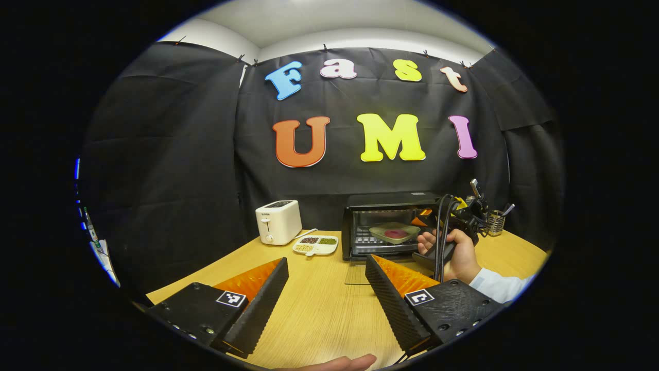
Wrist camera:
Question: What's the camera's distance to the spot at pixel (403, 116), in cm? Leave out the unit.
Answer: 72.5

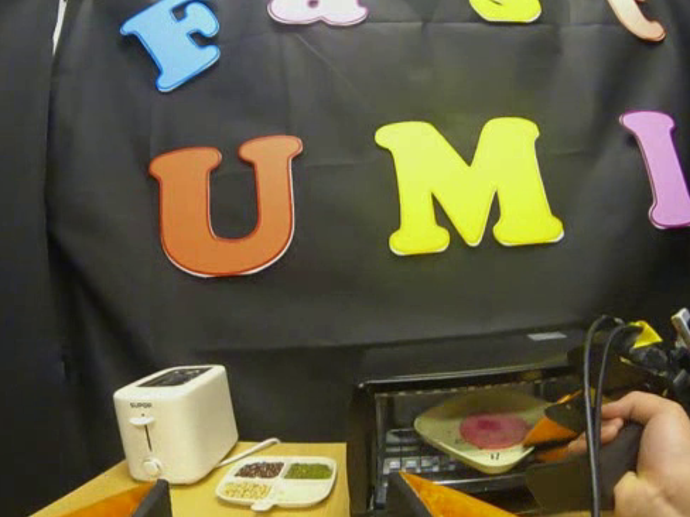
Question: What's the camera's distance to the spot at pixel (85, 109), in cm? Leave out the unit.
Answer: 81.4

